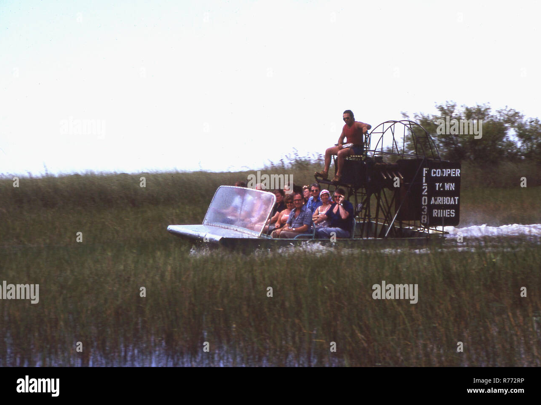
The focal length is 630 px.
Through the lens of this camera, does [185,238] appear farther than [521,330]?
Yes

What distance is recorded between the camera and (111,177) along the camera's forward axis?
2198cm

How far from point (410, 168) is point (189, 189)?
1203cm

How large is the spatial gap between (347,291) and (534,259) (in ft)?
10.8

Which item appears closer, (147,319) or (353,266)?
(147,319)

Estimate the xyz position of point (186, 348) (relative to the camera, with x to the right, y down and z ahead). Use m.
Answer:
(-0.79, 1.38, 5.99)

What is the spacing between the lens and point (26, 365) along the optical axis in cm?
559

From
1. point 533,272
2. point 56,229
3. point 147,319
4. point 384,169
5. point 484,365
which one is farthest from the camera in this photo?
point 56,229

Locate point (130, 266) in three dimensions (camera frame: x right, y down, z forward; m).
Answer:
(-1.93, 0.88, 8.75)

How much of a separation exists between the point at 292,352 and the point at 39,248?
329 inches

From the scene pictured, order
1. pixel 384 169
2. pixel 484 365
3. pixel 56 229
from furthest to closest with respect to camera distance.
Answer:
pixel 56 229 > pixel 384 169 > pixel 484 365

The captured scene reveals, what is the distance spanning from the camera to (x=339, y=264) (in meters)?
8.51

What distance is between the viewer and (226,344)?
19.8 feet

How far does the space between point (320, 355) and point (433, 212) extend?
5538mm

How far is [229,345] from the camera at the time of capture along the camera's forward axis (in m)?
6.01

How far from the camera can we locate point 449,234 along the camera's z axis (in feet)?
39.5

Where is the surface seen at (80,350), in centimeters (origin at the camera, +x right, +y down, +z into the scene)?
(-176, 137, 585)

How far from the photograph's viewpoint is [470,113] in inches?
1146

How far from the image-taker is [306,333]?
242 inches

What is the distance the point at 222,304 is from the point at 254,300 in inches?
14.6

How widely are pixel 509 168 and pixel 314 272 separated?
21790mm

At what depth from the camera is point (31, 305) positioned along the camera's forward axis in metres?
6.97
